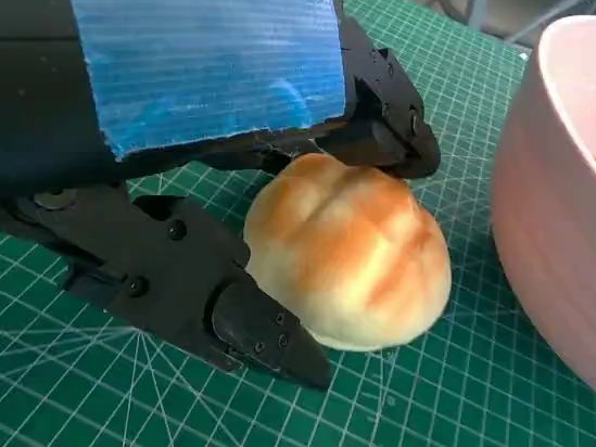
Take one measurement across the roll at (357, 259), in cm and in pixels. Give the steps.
Physical size ~ 7.7 cm
Endpoints: (272, 179), (430, 327)
Size in pixels = sqrt((430 - 272)**2 + (327 - 179)**2) = 216 px
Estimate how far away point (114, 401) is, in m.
0.129
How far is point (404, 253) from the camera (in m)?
0.146
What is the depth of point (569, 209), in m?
0.121
